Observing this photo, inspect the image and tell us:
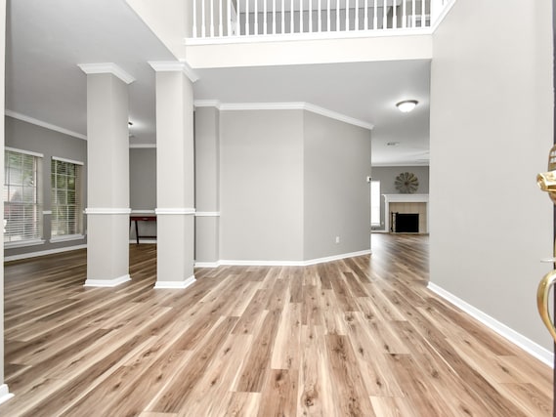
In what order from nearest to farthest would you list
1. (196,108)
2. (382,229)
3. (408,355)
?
(408,355) < (196,108) < (382,229)

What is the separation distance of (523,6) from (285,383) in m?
2.56

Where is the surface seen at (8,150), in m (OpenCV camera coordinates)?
(-4.67, -1.00, 5.24)

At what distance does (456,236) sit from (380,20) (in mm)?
5273

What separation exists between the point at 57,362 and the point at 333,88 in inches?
154

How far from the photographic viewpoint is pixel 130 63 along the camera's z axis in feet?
10.9

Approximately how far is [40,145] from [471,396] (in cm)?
735

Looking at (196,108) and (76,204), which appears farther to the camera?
(76,204)

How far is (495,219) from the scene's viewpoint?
2.04m

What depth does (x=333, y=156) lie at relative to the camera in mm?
5091

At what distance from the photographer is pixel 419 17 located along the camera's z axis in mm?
4862

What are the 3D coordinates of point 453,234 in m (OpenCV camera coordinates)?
(1.56, 0.23, 2.62)

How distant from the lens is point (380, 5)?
5199 mm

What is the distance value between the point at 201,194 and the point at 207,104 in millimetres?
1334

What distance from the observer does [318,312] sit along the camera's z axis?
8.12ft

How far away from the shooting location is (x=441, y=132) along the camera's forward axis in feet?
9.36

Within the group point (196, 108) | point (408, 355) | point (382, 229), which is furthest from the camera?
point (382, 229)

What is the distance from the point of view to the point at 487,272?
214cm

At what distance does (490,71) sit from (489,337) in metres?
1.83

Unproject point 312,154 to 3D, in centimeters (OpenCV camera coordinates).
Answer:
(55, -85, 471)

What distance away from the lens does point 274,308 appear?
2.61 meters

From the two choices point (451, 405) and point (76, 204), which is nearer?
point (451, 405)

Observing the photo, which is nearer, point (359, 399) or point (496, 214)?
point (359, 399)
